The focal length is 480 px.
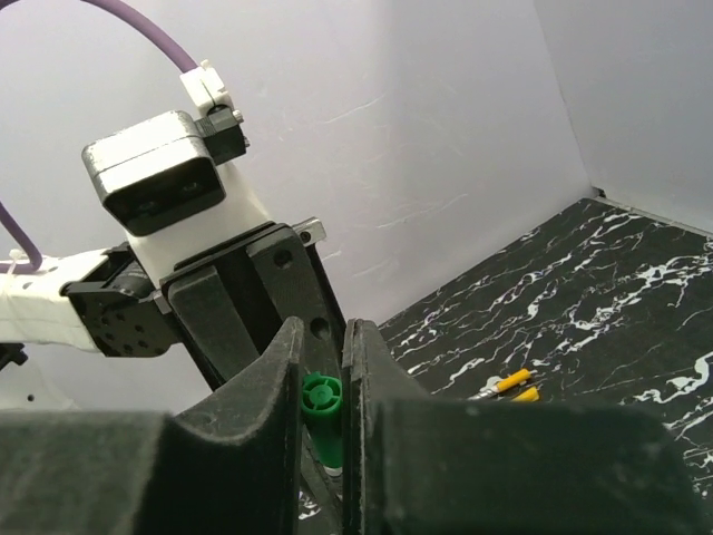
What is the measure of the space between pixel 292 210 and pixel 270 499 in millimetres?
709

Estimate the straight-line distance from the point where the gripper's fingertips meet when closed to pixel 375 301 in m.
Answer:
0.70

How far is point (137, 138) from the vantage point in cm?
17.4

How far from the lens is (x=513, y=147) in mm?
808

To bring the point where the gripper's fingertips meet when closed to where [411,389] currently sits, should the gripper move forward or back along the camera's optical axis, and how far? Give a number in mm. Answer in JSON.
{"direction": "back", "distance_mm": 60}

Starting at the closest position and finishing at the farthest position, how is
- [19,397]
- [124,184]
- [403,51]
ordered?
[124,184], [19,397], [403,51]

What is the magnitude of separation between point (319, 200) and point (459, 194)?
0.784 ft

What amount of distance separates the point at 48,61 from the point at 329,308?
2.027ft

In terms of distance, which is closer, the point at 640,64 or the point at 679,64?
the point at 679,64

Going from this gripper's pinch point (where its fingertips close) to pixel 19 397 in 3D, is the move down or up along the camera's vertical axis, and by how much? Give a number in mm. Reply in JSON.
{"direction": "down", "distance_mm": 100}

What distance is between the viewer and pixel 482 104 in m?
0.77

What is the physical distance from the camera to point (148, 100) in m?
0.66

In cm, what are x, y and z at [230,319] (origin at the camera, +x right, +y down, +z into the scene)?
(-5.1, 2.1, 19.5)

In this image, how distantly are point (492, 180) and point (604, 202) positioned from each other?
19.9cm

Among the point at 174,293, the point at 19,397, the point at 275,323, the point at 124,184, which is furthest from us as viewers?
the point at 19,397

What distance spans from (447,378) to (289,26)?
0.53 meters

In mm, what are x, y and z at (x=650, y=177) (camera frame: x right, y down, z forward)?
(433, -132, 708)

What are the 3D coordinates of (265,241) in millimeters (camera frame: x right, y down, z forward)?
(-38, -11, 201)

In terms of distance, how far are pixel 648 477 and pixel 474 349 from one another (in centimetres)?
65.4

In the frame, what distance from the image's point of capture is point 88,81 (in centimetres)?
63.4

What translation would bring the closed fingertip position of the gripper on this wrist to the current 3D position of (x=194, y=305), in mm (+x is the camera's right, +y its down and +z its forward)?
(-56, -3, 43)

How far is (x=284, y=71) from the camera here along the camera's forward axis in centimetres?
68.5

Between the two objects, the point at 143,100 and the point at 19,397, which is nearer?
the point at 19,397

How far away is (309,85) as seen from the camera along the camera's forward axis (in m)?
0.70

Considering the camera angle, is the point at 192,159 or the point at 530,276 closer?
the point at 192,159

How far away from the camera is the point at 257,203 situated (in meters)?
0.22

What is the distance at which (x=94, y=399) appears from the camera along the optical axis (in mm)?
796
